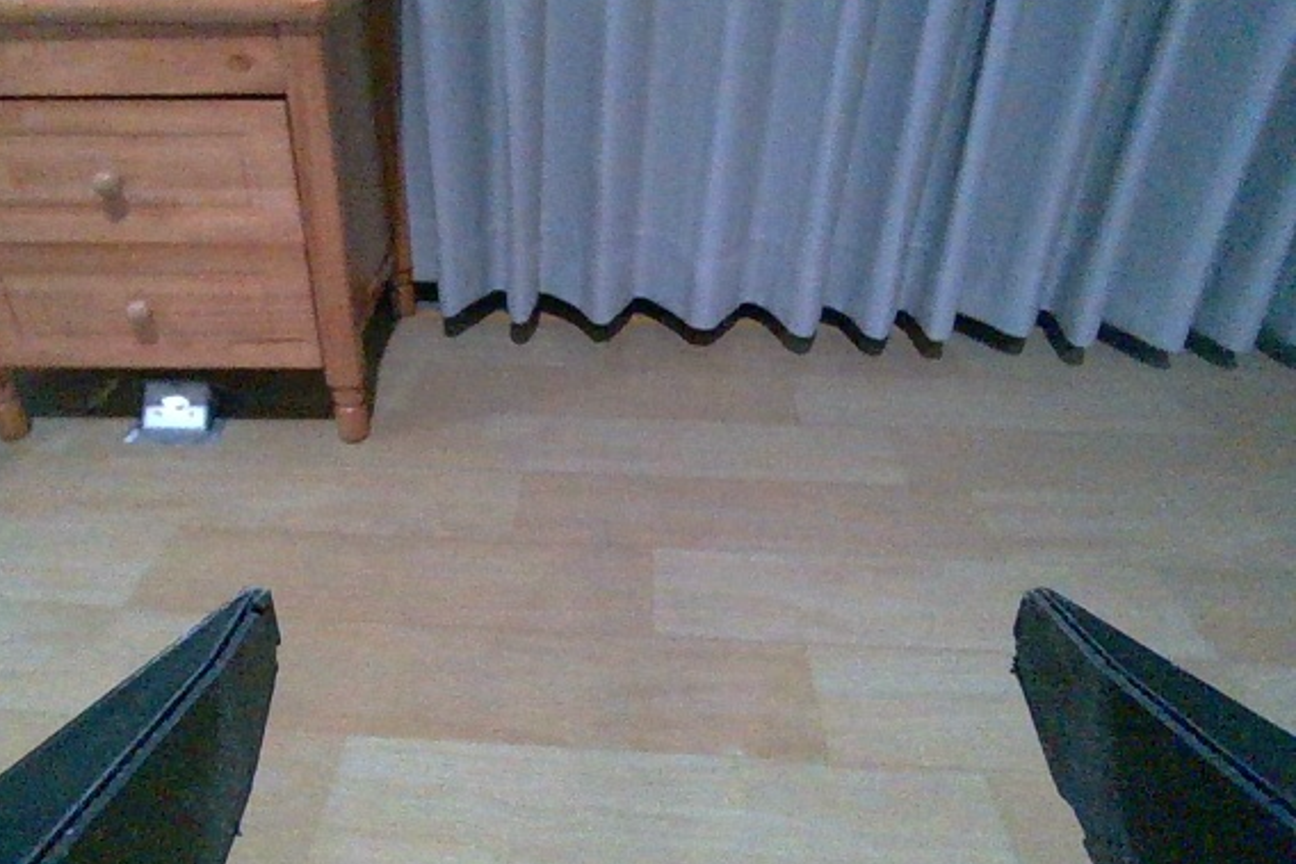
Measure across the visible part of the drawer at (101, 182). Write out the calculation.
Physical size: about 14.5 cm
Endpoints: (101, 101), (101, 240)
Size in the image = 240 - 101 = 139 px
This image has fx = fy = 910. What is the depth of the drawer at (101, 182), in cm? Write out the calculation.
Distance = focal length * physical size / size in the image = 910 * 14.5 / 139 = 94.9 cm
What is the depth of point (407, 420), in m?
1.166
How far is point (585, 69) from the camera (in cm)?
117.3
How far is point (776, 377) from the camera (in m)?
1.264
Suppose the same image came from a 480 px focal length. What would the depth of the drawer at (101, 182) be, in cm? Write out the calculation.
Distance = focal length * physical size / size in the image = 480 * 14.5 / 139 = 50.1 cm
